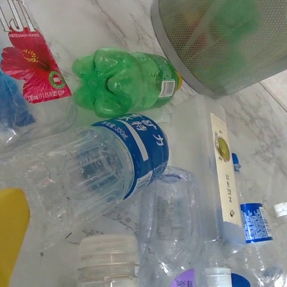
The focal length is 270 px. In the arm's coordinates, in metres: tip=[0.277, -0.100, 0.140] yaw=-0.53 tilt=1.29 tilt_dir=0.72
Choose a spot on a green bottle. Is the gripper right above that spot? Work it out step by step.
Green bottle: pixel (124, 80)
Where the gripper would land: (52, 238)
Gap right in the image ≈ 0.024 m
Gap up in the image ≈ 0.124 m
Image right, in the arm's axes = (cos(yaw), sin(yaw)) = (cos(-0.53), sin(-0.53)) = (0.863, -0.506)
Image up, in the arm's axes = (-sin(yaw), cos(yaw)) = (0.506, 0.863)
Move = gap right × image right + gap up × image up = 0.024 × (0.863, -0.506) + 0.124 × (0.506, 0.863) = (0.083, 0.095) m
New position = tip + move = (0.277, -0.100) + (0.083, 0.095) = (0.360, -0.005) m
Length of the move = √(0.083² + 0.095²) = 0.126 m
Lined up (within 0.02 m)? 0.126 ≥ 0.02, so no
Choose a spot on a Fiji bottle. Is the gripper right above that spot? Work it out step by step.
Fiji bottle: pixel (3, 59)
Where the gripper would land: (52, 238)
Gap right in the image ≈ -0.058 m
Gap up in the image ≈ 0.090 m
Image right, in the arm's axes = (cos(yaw), sin(yaw)) = (cos(-0.53), sin(-0.53)) = (0.863, -0.506)
Image up, in the arm's axes = (-sin(yaw), cos(yaw)) = (0.506, 0.863)
Move = gap right × image right + gap up × image up = -0.058 × (0.863, -0.506) + 0.090 × (0.506, 0.863) = (-0.005, 0.107) m
New position = tip + move = (0.277, -0.100) + (-0.005, 0.107) = (0.272, 0.007) m
Length of the move = √((-0.005)² + 0.107²) = 0.107 m
Lined up (within 0.02 m)? 0.107 ≥ 0.02, so no
